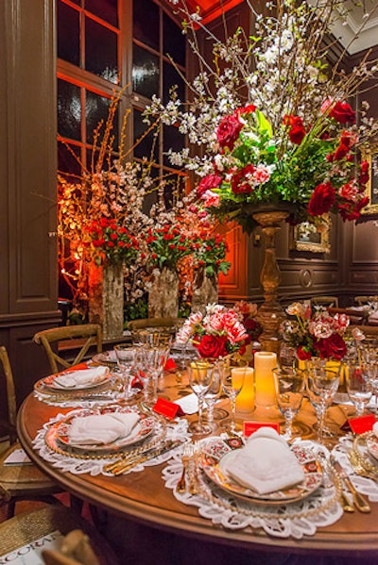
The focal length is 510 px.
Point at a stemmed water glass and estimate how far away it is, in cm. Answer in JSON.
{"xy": [321, 391], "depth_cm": 135.1}
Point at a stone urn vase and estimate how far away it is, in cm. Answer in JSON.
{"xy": [107, 298], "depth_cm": 341.3}
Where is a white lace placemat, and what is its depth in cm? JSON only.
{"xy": [259, 513], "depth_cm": 102.3}
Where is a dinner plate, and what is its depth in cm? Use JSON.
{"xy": [269, 498], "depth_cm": 103.1}
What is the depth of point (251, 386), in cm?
159.6
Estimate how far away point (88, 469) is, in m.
1.19
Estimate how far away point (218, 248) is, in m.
3.88
